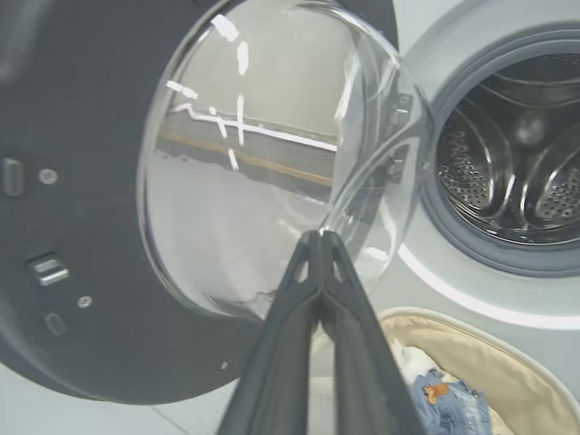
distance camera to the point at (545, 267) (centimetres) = 43
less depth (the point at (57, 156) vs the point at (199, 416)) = point at (57, 156)
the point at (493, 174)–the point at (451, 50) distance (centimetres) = 45
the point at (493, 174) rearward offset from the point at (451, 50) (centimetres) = 33
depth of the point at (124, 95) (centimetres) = 16
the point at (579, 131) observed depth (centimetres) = 59
